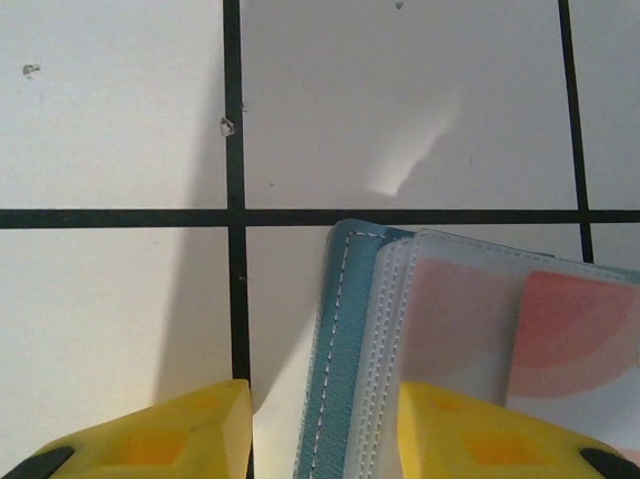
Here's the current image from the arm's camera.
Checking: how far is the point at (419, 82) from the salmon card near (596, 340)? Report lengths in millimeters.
approximately 83 mm
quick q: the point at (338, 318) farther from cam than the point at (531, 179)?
no
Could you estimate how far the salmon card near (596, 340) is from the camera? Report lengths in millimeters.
approximately 115 mm
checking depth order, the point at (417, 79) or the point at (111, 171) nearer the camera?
the point at (111, 171)
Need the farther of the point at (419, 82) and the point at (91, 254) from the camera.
the point at (419, 82)
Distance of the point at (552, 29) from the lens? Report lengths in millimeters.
approximately 131 mm
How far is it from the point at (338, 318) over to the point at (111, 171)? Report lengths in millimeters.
approximately 59 mm
